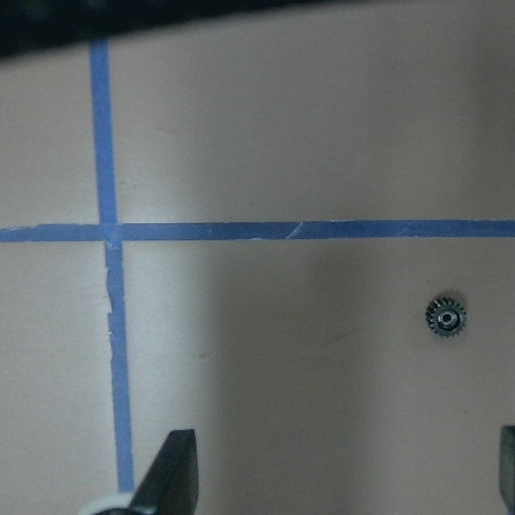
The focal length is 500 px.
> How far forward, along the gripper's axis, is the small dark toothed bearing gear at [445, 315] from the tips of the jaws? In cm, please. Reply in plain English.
About 13.3 centimetres.
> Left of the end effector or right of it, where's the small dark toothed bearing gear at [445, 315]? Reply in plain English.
Right!
